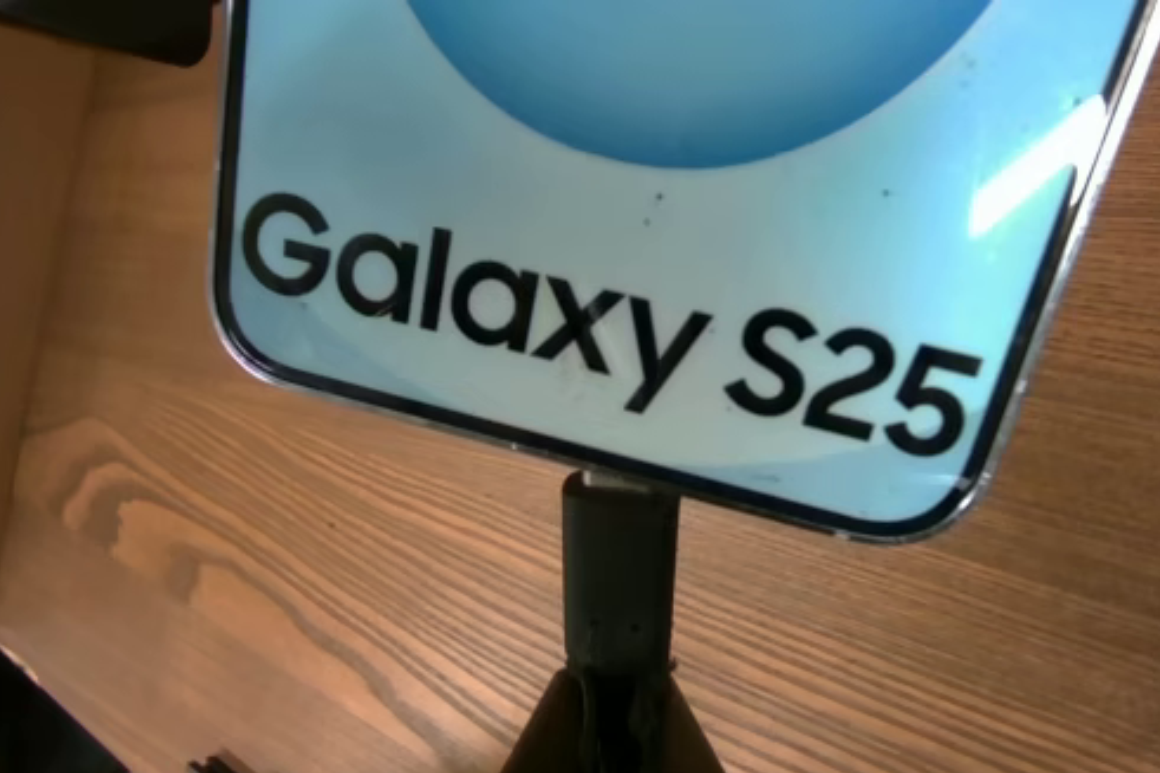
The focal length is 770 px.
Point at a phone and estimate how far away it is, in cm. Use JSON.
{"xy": [657, 237], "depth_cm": 6.1}
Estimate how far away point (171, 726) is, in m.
0.55
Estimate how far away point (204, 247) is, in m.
0.59
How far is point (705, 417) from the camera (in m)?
0.06
